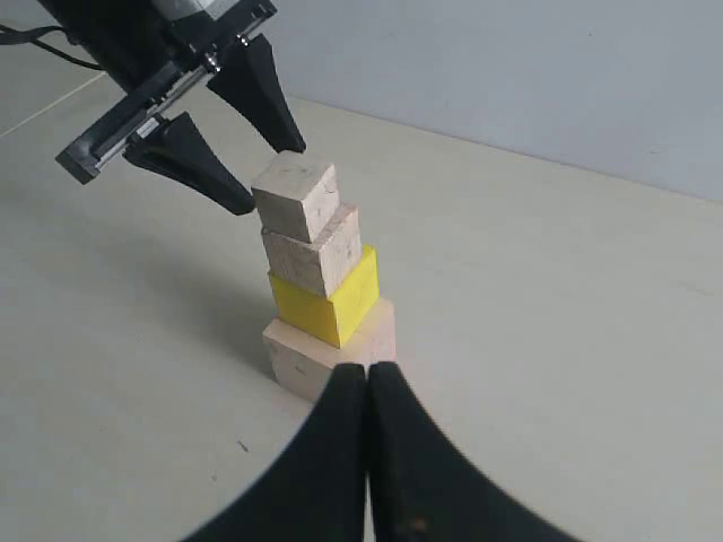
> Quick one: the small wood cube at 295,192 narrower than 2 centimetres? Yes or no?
No.
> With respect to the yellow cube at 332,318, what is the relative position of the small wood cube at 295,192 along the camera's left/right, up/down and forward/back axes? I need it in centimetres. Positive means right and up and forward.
(-2.0, 8.6, -6.9)
